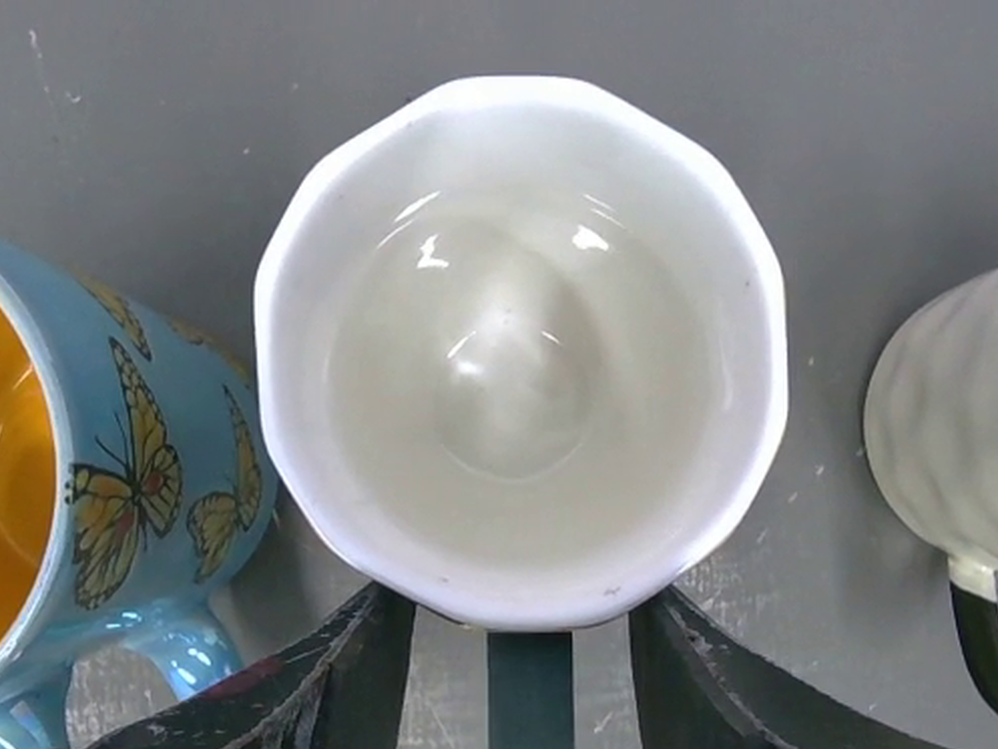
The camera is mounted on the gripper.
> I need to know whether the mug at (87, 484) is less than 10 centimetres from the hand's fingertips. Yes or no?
Yes.
